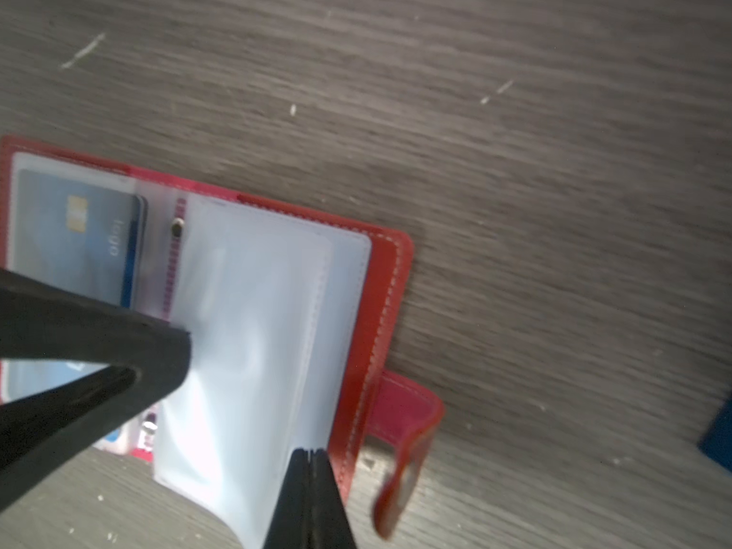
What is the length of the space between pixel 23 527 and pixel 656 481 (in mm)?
251

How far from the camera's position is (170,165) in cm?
10.5

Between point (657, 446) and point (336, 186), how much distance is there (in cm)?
11.3

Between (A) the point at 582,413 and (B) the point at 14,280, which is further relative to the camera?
(A) the point at 582,413

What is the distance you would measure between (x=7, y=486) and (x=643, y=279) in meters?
0.162

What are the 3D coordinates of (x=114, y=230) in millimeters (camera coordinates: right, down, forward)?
(-74, -12, 85)

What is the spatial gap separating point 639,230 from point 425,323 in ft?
0.193

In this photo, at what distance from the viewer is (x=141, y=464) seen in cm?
11.8

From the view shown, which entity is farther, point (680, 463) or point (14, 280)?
point (680, 463)

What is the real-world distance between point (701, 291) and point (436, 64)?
88 mm

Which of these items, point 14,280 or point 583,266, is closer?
point 14,280

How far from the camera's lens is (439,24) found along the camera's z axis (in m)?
0.094

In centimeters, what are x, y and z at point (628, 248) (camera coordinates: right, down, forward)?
(6.8, -0.6, 9.6)

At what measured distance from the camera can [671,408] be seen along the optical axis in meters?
0.100

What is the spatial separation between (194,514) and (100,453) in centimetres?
4.7

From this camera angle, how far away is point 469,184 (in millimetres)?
98

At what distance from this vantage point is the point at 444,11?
0.094 m

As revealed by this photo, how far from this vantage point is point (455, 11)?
94 mm

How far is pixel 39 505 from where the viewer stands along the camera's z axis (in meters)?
0.126

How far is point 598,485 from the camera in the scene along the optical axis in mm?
103

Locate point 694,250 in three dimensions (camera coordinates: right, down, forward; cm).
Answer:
(8.2, -0.6, 9.5)
